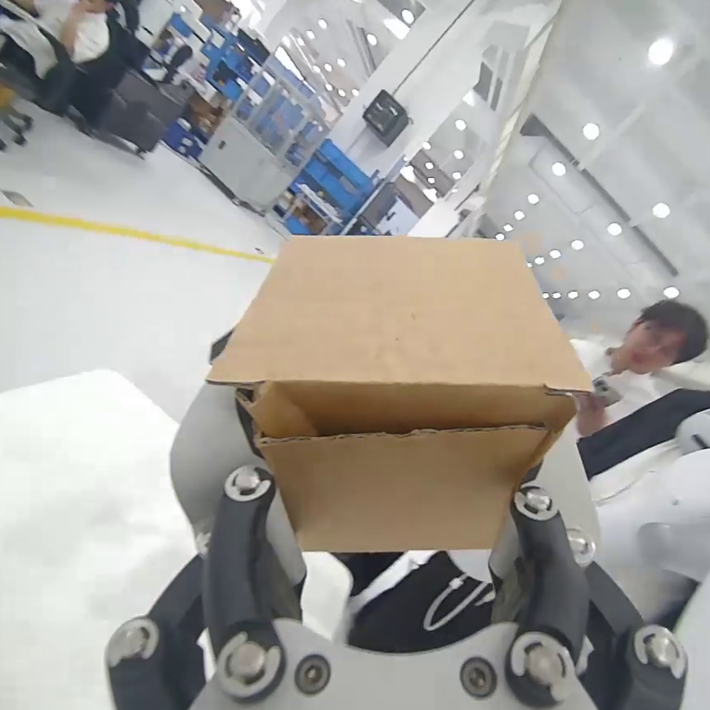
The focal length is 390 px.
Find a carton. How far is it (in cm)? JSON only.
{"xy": [392, 368], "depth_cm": 8.7}
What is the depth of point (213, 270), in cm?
314.7
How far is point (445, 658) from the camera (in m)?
0.060
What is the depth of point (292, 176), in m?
5.572
